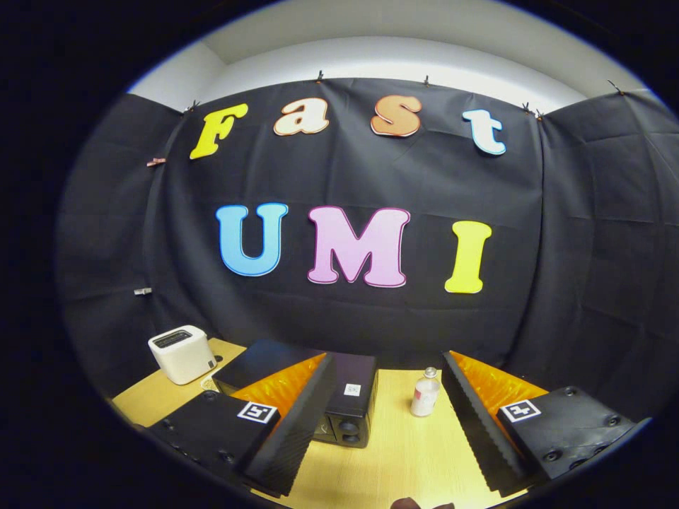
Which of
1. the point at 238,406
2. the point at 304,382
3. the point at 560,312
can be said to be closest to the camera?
the point at 238,406

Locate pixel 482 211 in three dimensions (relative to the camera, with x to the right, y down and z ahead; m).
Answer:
(0.516, -0.193, 0.721)

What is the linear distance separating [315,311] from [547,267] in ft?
3.142

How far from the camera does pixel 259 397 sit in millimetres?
85

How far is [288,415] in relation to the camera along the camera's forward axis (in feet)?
0.232

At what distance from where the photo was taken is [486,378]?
83 mm

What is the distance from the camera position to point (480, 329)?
768mm

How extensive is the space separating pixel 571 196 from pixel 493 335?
76.8 cm

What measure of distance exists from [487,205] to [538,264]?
0.374m

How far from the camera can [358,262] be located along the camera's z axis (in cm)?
80.2

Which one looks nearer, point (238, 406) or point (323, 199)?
point (238, 406)

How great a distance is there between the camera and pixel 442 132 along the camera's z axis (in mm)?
698

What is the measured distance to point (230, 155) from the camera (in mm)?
833

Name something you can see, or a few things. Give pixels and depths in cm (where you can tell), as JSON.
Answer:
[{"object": "counter", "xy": [410, 452]}, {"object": "white box", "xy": [182, 353]}, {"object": "black toaster oven", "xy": [346, 402], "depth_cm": 33.5}, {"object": "small white bottle", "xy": [425, 392], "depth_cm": 39.2}]

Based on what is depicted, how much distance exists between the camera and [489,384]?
3.03 inches

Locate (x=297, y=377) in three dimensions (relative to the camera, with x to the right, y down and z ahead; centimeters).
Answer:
(-2.7, 7.6, 11.1)

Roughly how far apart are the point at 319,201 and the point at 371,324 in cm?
54.6

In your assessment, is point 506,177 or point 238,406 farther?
point 506,177
